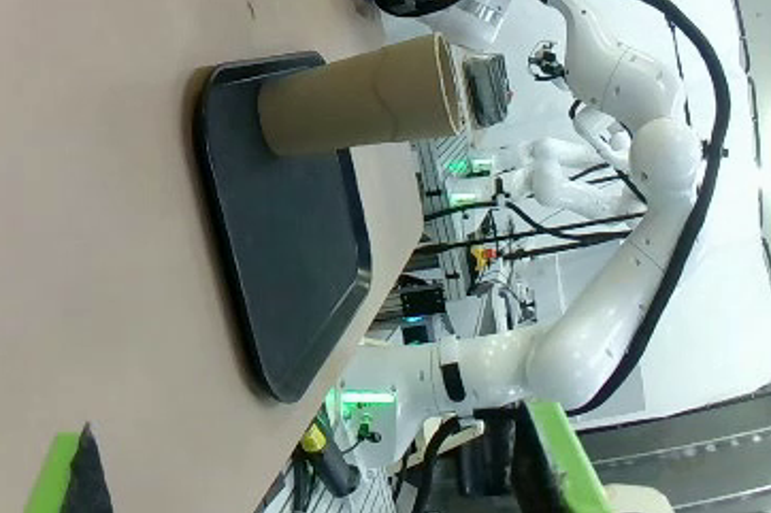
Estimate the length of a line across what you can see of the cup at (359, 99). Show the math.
Real span ≈ 6.8 cm
Edges: (351, 59), (368, 142)
Span in the image = sqrt((368 - 351)^2 + (142 - 59)^2) = 85 px
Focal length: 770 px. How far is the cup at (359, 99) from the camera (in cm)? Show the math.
Depth = focal length * real span / span in the image = 770 * 6.8 / 85 = 61.6 cm
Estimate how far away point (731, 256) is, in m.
3.257
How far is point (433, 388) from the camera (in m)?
1.037
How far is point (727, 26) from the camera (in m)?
3.351
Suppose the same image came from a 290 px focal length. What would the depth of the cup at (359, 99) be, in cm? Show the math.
Depth = focal length * real span / span in the image = 290 * 6.8 / 85 = 23.2 cm
